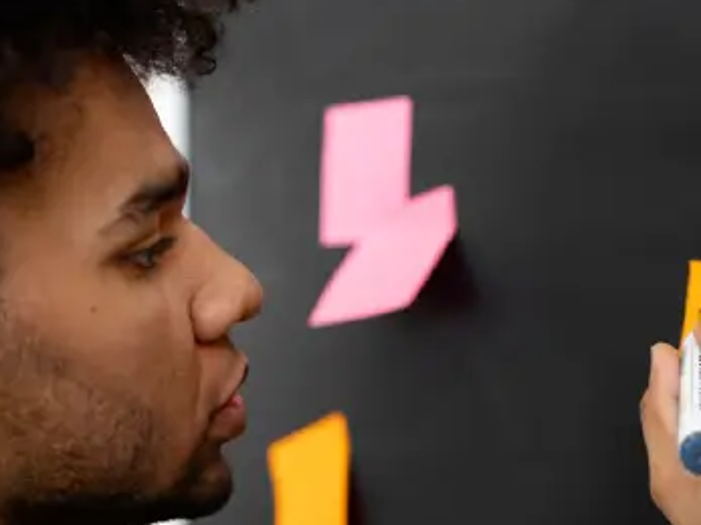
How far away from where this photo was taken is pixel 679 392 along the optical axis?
688 millimetres

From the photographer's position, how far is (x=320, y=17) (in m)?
1.06

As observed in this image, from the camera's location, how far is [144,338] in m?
0.70

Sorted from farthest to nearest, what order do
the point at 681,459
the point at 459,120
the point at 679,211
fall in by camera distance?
the point at 459,120
the point at 679,211
the point at 681,459

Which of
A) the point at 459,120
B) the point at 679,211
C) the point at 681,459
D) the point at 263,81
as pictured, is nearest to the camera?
the point at 681,459

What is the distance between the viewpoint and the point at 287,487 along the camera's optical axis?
108cm

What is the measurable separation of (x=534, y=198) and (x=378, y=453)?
0.22m

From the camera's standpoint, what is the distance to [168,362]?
71 centimetres

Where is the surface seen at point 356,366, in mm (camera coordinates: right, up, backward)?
(5, -71, -1008)

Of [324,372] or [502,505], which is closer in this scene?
[502,505]

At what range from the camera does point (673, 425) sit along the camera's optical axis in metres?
0.71

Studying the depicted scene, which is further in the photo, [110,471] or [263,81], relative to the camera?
[263,81]

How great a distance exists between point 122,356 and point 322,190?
37 centimetres

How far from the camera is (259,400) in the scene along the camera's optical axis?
3.67 ft

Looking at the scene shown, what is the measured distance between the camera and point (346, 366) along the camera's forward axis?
3.34 feet

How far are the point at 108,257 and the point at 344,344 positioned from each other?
0.35 m

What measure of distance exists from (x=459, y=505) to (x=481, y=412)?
0.06 metres

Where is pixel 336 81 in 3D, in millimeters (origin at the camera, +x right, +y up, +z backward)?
(-8, 124, -1037)

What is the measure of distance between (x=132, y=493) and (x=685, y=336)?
11.2 inches

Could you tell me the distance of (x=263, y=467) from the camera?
1.11 meters

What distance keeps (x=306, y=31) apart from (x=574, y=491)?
1.35 ft

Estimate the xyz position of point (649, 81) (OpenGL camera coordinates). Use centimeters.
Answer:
(16, 10, -80)
